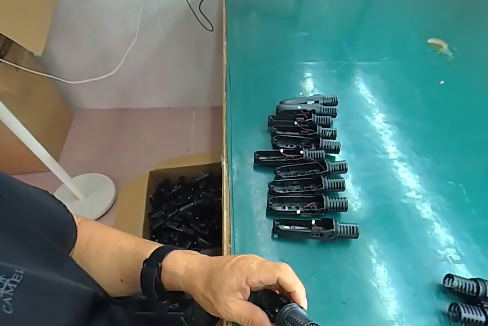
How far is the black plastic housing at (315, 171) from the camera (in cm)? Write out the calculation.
Opposite edges: (274, 173), (347, 165)
Actual size ≈ 12.6 cm
Size in pixels = sqrt((347 - 274)^2 + (173 - 165)^2) = 73 px
Focal length ≈ 260 px
Depth = focal length * actual size / size in pixels = 260 * 12.6 / 73 = 44.9 cm
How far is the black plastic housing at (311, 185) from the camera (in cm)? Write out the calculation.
Opposite edges: (268, 188), (345, 183)
Actual size ≈ 12.8 cm
Size in pixels = sqrt((345 - 268)^2 + (188 - 183)^2) = 77 px
Depth = focal length * actual size / size in pixels = 260 * 12.8 / 77 = 43.2 cm
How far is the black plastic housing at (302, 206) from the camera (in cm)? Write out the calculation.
Opposite edges: (266, 207), (348, 203)
Actual size ≈ 12.8 cm
Size in pixels = sqrt((348 - 266)^2 + (207 - 203)^2) = 82 px
Depth = focal length * actual size / size in pixels = 260 * 12.8 / 82 = 40.6 cm
